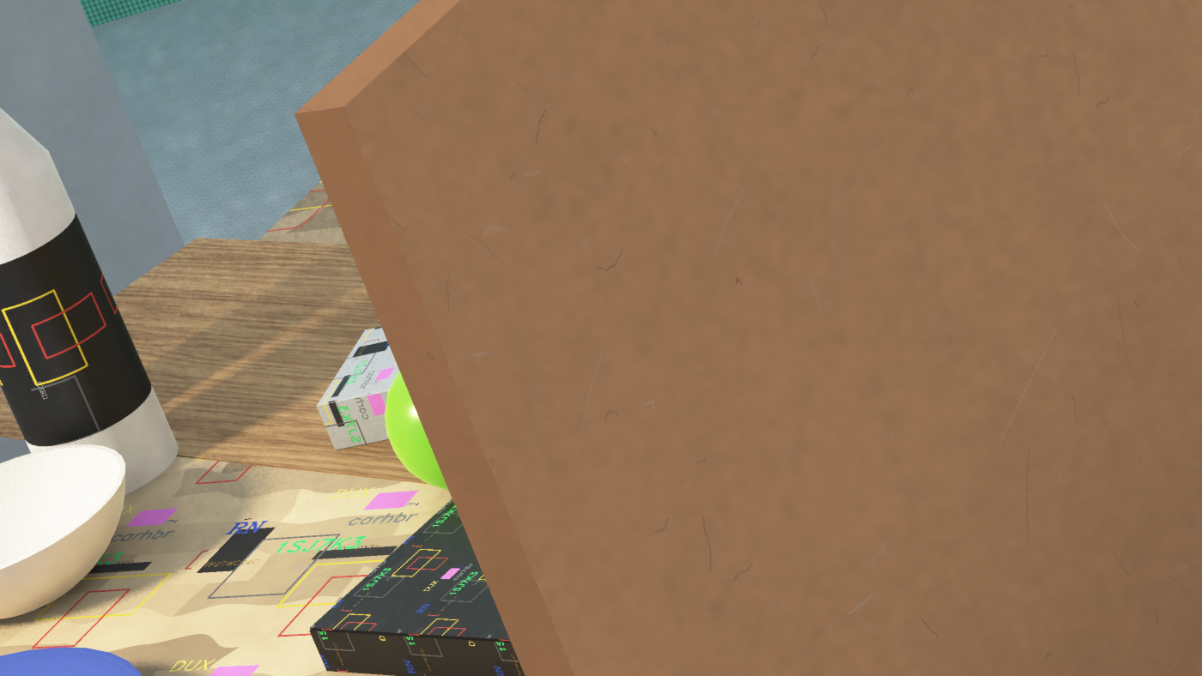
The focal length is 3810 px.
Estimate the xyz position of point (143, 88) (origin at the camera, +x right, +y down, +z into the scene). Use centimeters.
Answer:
(-64.9, -35.4, 541.9)

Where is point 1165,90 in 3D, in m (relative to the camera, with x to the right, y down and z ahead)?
(0.255, -0.112, 1.722)

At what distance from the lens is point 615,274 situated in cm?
133.0

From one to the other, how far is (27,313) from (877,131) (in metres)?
0.702

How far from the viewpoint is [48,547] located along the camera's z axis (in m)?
1.958

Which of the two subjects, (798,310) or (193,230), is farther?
(193,230)

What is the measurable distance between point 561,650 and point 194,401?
934 mm

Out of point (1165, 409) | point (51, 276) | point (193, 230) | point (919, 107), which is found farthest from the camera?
point (193, 230)

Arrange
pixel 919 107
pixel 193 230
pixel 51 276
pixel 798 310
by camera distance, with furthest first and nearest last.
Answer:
1. pixel 193 230
2. pixel 51 276
3. pixel 919 107
4. pixel 798 310

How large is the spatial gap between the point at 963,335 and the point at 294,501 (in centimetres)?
57.2

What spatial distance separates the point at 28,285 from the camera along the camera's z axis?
2.050m

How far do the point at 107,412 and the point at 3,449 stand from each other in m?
0.522

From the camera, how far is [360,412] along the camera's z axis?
6.685ft

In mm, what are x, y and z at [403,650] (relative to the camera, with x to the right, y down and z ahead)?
(-92, 146, 1777)

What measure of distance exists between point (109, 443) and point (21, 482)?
52 mm

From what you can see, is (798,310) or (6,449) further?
(6,449)

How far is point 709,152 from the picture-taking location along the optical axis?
1.389 meters

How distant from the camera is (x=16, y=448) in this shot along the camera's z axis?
8.529ft

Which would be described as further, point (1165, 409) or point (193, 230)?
point (193, 230)

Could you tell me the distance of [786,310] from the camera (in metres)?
1.425

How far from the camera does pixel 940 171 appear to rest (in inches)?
60.49

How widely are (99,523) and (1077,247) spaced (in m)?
0.595

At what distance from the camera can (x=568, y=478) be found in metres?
1.295
